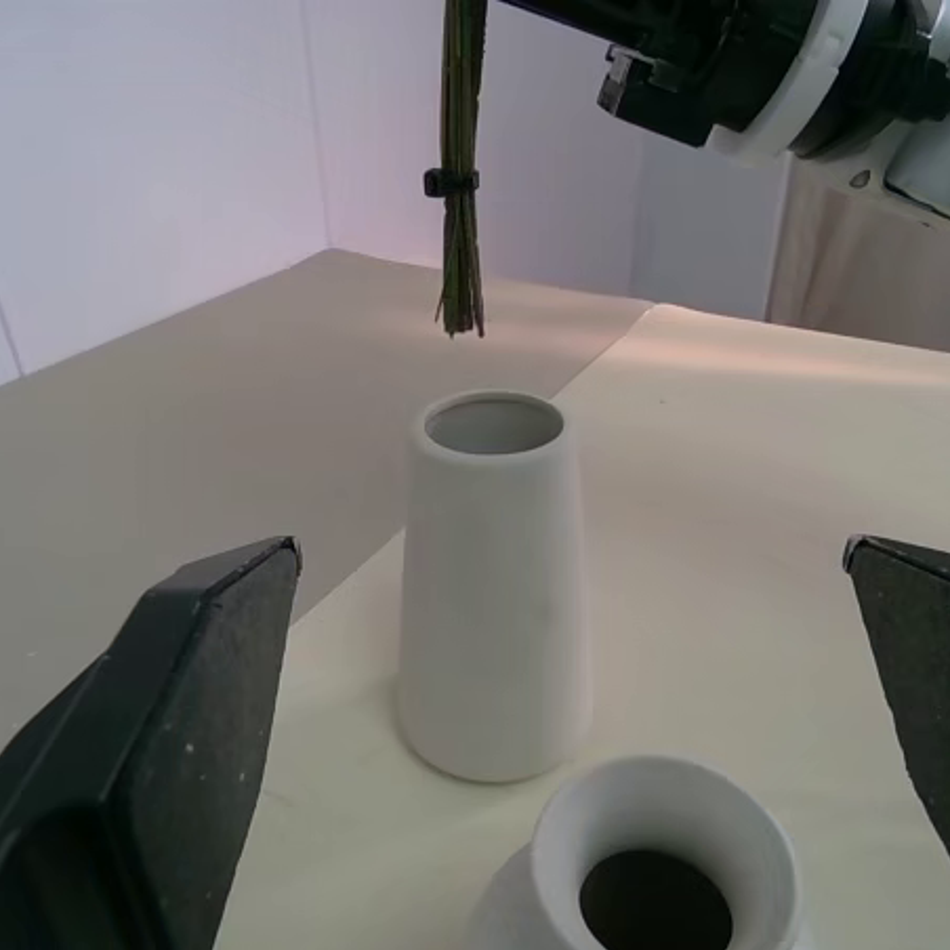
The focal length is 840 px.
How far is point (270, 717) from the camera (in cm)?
9.1
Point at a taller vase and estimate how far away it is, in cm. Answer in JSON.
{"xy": [494, 673], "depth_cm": 28.5}
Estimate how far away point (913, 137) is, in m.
0.243
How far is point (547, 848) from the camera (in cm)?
14.2
